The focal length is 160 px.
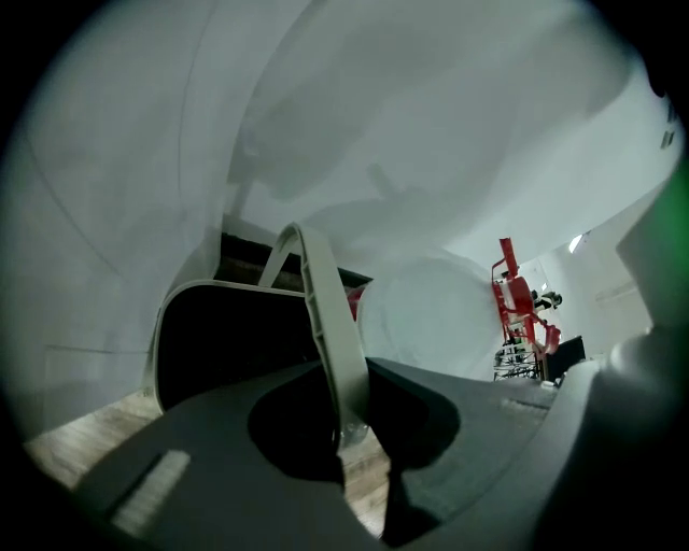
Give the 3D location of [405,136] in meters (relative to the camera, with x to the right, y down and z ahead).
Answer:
(0.081, -0.191, 0.173)

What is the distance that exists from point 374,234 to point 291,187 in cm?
20.5

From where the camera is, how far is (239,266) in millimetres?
398

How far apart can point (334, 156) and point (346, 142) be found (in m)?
0.03

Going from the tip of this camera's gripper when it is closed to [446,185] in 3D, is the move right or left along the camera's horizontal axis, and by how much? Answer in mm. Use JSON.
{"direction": "right", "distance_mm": 173}

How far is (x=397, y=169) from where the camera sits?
223mm

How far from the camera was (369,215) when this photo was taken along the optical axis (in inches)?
12.38

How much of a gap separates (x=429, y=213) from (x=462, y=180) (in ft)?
0.31

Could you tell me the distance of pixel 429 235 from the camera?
374 millimetres

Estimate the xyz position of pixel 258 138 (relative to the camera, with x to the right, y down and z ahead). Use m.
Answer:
(-0.117, -0.185, 0.163)

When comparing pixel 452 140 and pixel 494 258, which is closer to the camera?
pixel 452 140

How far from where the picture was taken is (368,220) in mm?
325

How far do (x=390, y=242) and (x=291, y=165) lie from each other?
284mm

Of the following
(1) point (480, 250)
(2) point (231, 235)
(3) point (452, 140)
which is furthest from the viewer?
(1) point (480, 250)

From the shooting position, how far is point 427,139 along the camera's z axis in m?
0.17

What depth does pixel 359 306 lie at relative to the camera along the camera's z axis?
0.30m

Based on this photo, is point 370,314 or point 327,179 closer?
point 327,179

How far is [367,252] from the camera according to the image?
16.99 inches

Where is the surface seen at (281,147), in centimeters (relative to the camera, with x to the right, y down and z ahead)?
(-9.0, -17.8, 18.2)

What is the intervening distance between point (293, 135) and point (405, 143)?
0.15 m

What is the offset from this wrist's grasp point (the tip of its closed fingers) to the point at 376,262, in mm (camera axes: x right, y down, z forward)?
(82, -95, 368)

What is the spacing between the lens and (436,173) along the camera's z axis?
0.22 m

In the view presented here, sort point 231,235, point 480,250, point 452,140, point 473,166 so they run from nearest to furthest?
point 452,140 < point 473,166 < point 231,235 < point 480,250

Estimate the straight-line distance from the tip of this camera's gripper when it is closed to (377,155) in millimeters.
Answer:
250

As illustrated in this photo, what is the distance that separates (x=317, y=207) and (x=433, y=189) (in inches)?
8.56

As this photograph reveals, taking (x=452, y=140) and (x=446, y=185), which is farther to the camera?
(x=446, y=185)
